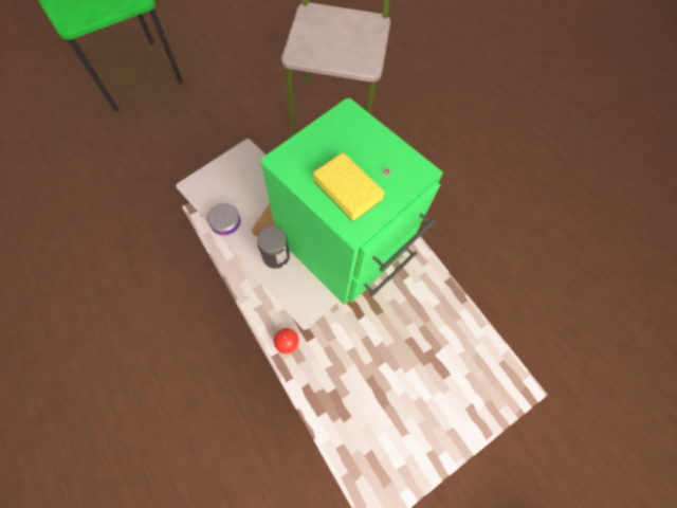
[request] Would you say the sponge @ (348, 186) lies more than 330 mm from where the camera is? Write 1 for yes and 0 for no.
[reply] 1
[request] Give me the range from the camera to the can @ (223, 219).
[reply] about 1033 mm
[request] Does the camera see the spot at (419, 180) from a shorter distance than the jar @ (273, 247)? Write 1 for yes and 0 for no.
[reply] 1
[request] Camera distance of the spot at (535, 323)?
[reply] about 1726 mm
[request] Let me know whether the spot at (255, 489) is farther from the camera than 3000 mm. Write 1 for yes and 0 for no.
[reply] 0
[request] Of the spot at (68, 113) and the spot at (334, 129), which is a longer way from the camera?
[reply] the spot at (68, 113)
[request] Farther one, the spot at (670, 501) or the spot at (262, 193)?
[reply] the spot at (670, 501)
